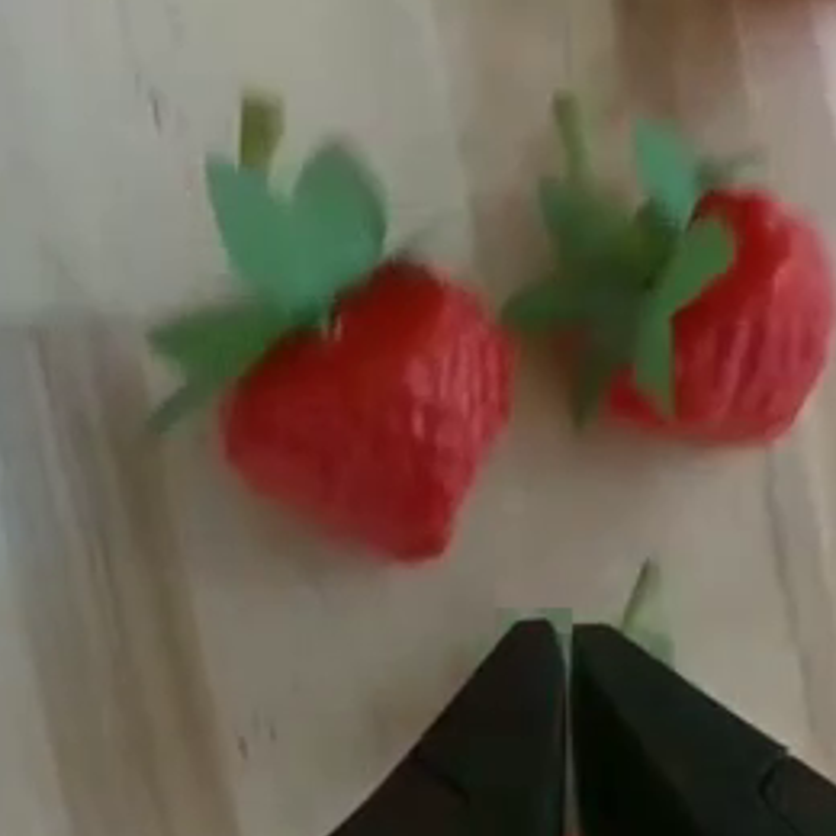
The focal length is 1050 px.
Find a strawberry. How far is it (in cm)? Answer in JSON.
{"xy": [683, 300], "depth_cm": 11.5}
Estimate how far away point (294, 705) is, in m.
0.133
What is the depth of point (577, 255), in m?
0.135
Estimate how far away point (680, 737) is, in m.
0.079
